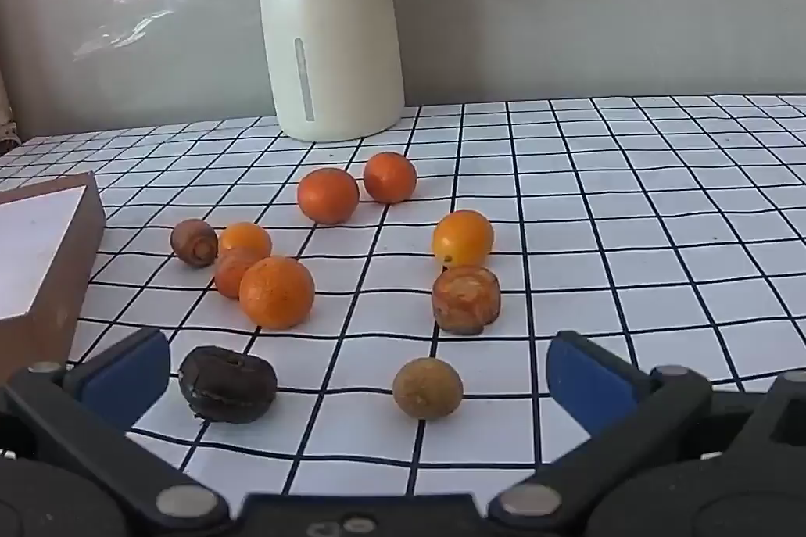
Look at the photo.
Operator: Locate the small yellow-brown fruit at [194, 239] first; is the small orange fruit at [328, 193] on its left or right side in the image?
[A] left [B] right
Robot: B
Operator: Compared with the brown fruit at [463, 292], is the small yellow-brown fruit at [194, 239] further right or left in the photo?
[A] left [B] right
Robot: A
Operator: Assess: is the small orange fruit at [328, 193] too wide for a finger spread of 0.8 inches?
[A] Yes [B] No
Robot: A
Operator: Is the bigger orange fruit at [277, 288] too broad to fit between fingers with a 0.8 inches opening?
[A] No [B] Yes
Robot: B
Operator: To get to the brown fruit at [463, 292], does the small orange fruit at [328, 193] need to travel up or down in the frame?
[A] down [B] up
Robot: A
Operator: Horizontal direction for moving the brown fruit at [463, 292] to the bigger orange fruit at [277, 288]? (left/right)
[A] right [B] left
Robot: B
